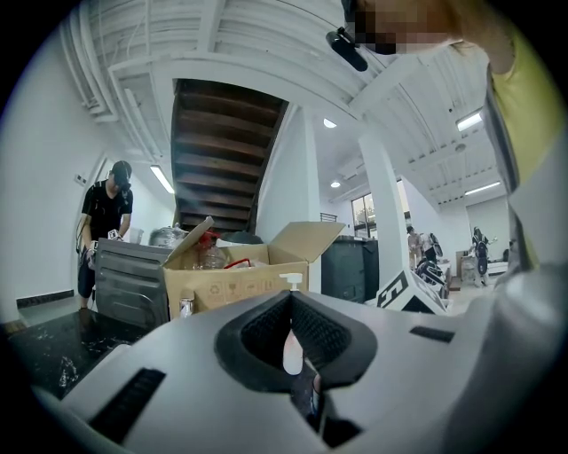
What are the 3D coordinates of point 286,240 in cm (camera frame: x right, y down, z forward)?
(0.1, 9.0, 83.9)

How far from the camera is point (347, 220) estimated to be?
7.46 metres

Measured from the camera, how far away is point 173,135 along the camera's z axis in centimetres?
109.4

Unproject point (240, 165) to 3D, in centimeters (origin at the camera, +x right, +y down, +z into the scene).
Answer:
(-62.2, -83.1, 167.0)

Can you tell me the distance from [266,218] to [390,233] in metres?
1.49

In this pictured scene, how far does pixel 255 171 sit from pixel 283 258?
1.44 meters

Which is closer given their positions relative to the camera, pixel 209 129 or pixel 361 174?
pixel 209 129

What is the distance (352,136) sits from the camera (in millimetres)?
1457

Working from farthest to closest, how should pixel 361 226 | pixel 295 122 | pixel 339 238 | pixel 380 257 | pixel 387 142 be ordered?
1. pixel 361 226
2. pixel 387 142
3. pixel 295 122
4. pixel 380 257
5. pixel 339 238

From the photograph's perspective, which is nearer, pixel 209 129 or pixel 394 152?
pixel 209 129

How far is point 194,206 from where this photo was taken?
191.2cm

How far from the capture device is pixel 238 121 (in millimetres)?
1277

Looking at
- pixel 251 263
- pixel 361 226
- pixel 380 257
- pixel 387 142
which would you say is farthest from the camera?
pixel 361 226

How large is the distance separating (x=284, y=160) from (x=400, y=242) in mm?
1462

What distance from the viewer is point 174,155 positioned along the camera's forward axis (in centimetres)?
126.7

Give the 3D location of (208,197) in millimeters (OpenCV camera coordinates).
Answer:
(-1180, -445, 1842)

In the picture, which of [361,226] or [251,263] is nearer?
[251,263]

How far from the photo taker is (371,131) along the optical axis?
1.27m

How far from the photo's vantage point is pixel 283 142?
1.58 meters

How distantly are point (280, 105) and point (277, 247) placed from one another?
5.291ft

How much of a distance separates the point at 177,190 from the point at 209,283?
194.3 cm

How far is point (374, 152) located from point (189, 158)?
2.25m

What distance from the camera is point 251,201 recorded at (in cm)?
212.4
